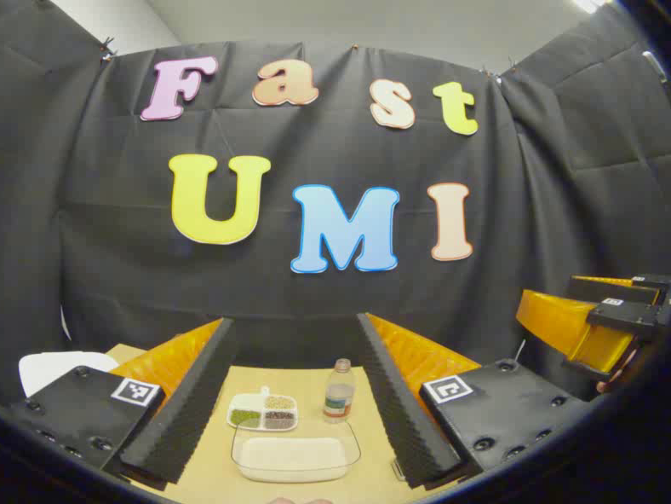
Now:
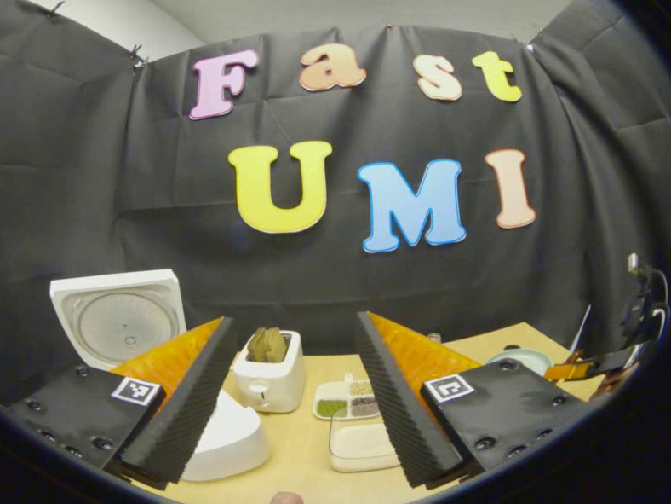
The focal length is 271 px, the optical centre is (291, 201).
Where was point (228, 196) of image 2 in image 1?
[164, 201]
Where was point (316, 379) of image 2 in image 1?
[233, 389]
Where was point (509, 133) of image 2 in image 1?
[457, 166]
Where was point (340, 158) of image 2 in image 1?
[278, 175]
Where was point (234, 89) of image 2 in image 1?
[188, 94]
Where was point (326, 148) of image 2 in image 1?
[265, 165]
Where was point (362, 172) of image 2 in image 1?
[297, 192]
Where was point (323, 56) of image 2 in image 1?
[280, 71]
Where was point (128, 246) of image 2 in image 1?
[64, 239]
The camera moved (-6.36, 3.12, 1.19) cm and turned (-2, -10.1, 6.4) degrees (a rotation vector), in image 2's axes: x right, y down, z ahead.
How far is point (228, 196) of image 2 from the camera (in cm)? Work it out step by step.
Match in image 1: (164, 201)
Lens distortion: too large to triangulate
Depth by eye ≈ 92.6 cm
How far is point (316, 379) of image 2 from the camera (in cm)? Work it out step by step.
Match in image 1: (233, 389)
Lens distortion: too large to triangulate
Depth by eye ≈ 61.9 cm
